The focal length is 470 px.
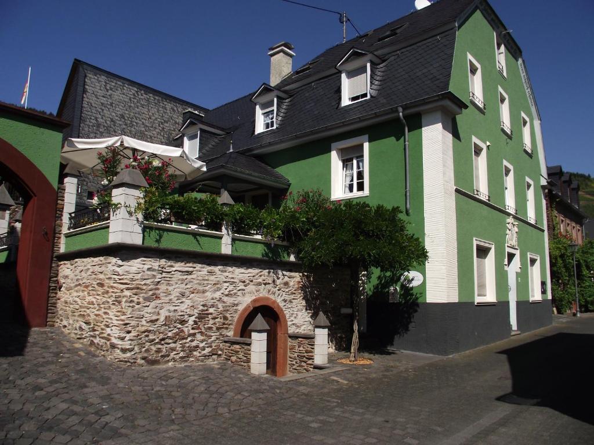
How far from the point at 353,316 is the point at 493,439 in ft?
19.1

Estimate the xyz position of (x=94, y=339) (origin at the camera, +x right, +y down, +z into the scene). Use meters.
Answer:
(-3.85, 2.22, 8.94)

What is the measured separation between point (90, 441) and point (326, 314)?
25.8 ft

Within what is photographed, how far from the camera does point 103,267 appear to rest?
29.3 feet

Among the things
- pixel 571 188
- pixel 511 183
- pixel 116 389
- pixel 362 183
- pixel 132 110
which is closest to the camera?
pixel 116 389

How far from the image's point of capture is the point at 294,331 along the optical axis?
11.8 metres

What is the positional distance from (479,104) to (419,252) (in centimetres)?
740

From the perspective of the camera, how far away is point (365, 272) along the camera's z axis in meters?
13.5

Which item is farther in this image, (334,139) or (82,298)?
(334,139)

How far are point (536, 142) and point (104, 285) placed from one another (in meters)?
20.1

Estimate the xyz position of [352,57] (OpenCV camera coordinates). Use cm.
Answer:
(177, -530, 1509)

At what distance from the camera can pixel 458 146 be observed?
13.7 meters

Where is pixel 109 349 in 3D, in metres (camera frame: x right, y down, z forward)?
(-3.37, 2.29, 8.48)

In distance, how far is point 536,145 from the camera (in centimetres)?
2170

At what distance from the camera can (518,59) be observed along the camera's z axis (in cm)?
2020

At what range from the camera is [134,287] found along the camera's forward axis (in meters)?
8.62

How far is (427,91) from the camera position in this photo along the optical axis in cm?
1288

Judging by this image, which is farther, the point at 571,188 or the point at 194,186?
the point at 571,188

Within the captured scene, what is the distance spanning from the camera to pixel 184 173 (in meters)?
12.5

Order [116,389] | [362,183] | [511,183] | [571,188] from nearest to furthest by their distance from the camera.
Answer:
[116,389]
[362,183]
[511,183]
[571,188]

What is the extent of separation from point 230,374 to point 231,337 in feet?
4.03

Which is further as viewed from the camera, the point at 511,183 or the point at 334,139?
the point at 511,183

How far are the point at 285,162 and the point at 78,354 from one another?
9.86m
